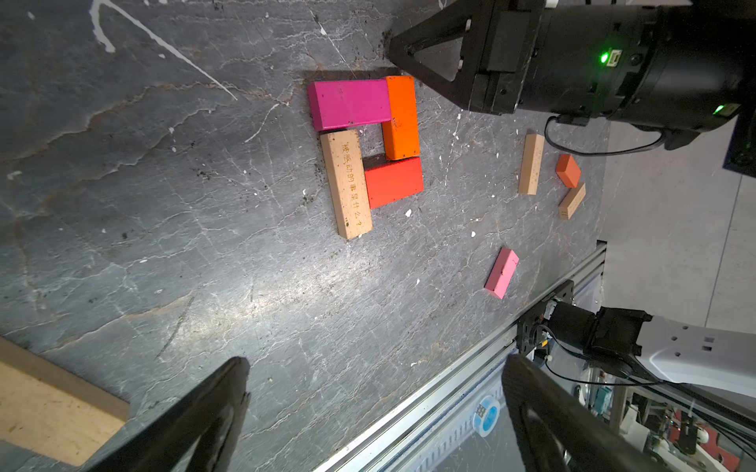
The separation between the fingertips and the orange brick at (401, 118) measures 181 mm.
To face the magenta brick at (349, 104) head-on, the hand should translate 19 mm to the left and 75 mm up.
